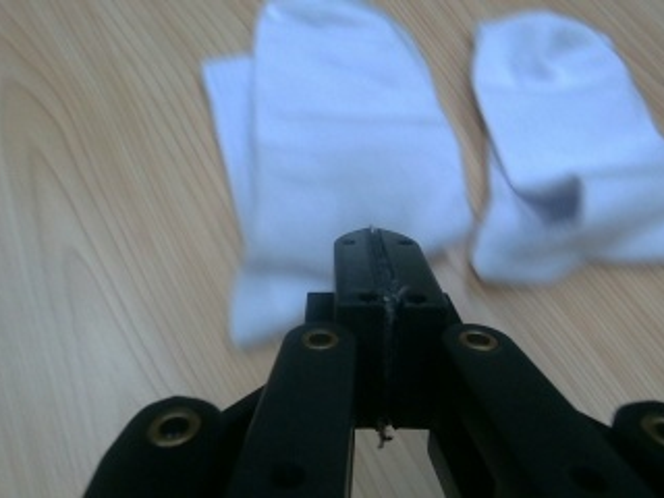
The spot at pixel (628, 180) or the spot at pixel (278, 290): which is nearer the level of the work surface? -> spot at pixel (278, 290)
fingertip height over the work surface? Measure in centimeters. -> 5.6
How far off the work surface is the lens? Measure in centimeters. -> 16.1
